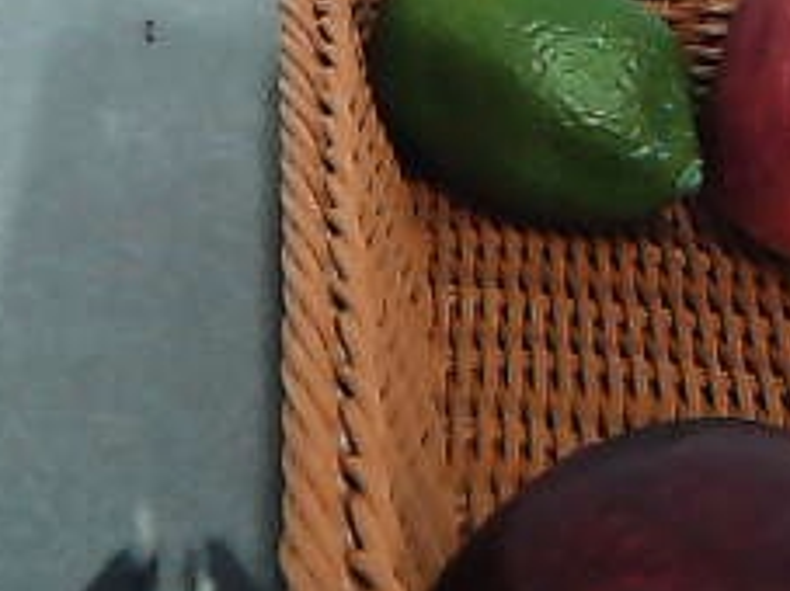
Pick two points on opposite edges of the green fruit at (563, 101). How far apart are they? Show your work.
True size ≈ 8.1 cm
Endpoints: (381, 11), (702, 171)
Size in the image = √((702 - 381)² + (171 - 11)²) = 359 px
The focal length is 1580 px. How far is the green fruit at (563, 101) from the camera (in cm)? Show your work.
Distance from the camera = focal length × true size / size in the image = 1580 × 8.1 / 359 = 35.6 cm
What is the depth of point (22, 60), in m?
0.451
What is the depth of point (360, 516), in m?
0.211
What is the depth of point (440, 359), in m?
0.327
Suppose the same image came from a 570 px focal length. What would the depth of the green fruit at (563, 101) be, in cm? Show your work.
Distance from the camera = focal length × true size / size in the image = 570 × 8.1 / 359 = 12.9 cm
